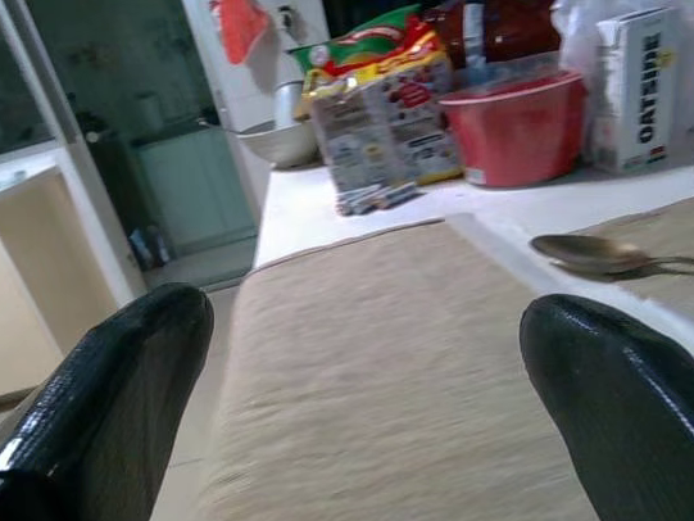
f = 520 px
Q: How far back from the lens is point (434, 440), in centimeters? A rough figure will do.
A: That's 20 cm.
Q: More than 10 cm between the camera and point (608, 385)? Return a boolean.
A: false
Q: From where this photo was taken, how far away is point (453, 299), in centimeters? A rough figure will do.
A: Around 31 cm.
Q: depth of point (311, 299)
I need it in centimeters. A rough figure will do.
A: It's about 35 cm away.
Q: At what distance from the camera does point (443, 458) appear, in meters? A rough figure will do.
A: 0.20 m from the camera.
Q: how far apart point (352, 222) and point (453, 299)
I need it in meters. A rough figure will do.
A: Close to 0.20 m.
